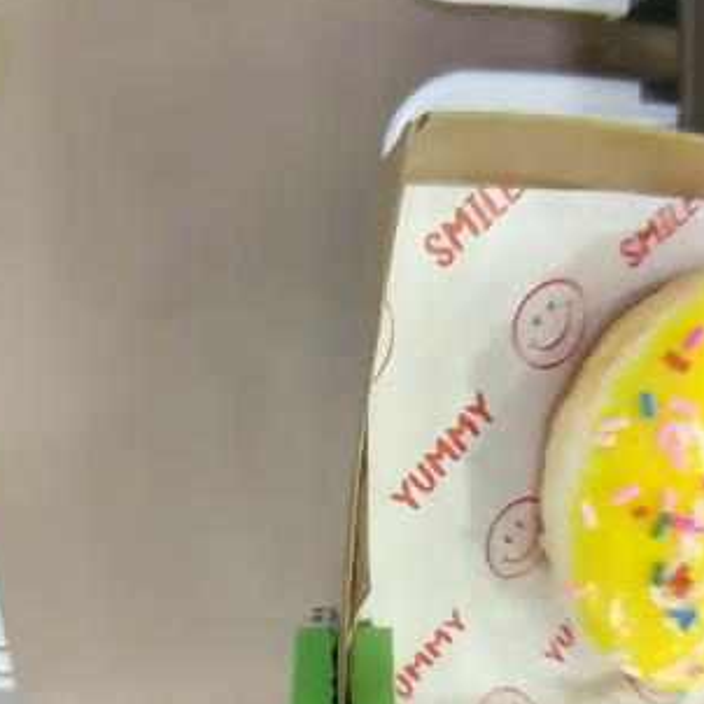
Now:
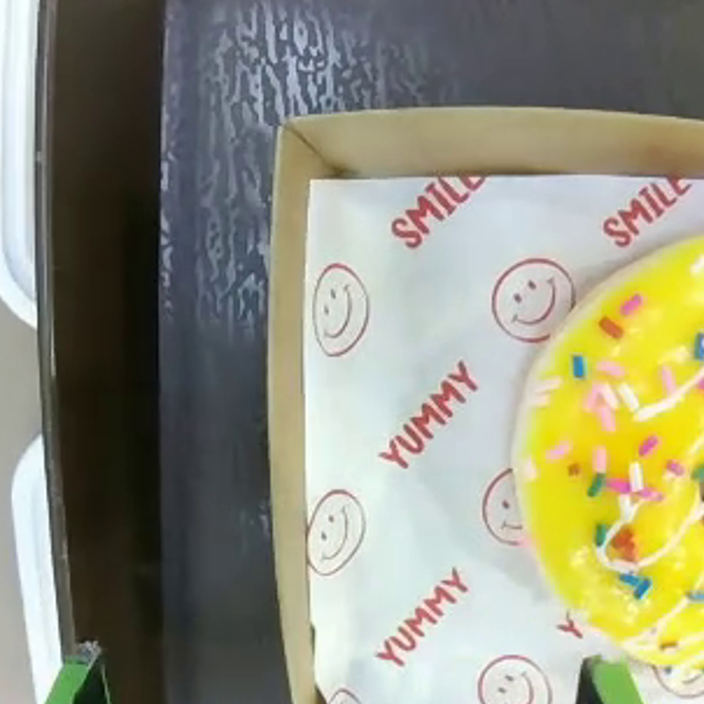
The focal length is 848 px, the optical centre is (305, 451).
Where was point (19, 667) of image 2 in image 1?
[350, 367]
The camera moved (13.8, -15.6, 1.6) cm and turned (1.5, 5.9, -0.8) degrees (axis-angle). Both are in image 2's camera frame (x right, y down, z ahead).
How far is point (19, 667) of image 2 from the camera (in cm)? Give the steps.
Match in image 1: (350, 367)
Lens distortion: too large to triangulate
Depth: about 44.9 cm
